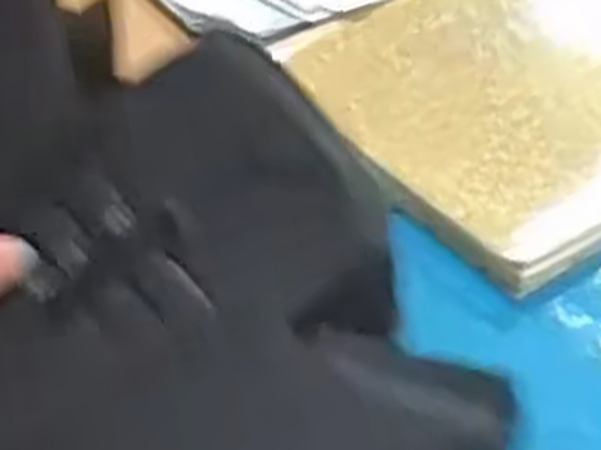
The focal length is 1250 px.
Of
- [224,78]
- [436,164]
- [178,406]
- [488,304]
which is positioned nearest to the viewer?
[178,406]

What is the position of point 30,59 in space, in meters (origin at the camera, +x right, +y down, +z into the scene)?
(-0.094, -0.058, 0.445)

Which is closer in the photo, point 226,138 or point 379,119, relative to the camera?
point 226,138

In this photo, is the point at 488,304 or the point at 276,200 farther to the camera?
the point at 488,304

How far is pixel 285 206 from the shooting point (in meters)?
0.362

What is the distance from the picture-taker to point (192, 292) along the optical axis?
13.97 inches

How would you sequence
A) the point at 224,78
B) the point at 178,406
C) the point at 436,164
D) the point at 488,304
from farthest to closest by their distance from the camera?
the point at 436,164
the point at 488,304
the point at 224,78
the point at 178,406

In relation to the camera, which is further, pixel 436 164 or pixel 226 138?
pixel 436 164

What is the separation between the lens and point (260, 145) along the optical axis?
14.45 inches

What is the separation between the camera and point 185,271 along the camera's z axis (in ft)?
1.173

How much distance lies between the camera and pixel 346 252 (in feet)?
1.173

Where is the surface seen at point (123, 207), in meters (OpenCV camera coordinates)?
(-0.051, -0.005, 0.366)

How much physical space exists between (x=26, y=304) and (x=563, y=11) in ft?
0.980

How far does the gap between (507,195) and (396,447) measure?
0.616 ft

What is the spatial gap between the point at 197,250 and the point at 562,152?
202 millimetres

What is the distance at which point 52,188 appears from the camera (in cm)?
37.1

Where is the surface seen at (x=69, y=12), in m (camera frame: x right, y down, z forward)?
(-0.076, -0.070, 0.420)

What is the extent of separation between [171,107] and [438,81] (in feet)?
0.569

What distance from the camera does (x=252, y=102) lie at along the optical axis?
371 mm

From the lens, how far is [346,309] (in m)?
0.354

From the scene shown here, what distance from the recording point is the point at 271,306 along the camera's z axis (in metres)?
0.351

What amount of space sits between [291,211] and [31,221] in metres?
0.074

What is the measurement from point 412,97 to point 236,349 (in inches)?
7.78
